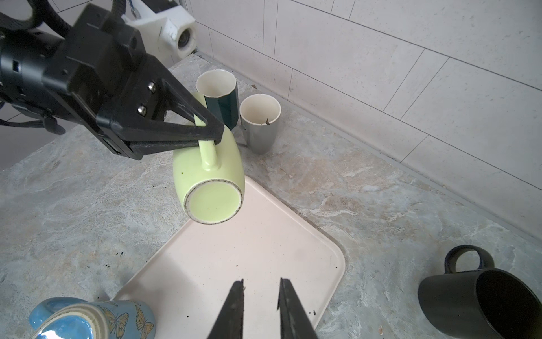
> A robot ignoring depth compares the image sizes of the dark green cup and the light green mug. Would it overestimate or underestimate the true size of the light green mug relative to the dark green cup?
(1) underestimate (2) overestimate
2
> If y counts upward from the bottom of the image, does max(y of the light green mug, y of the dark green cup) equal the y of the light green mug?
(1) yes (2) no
2
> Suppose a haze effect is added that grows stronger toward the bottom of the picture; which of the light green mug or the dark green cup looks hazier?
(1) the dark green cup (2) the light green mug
2
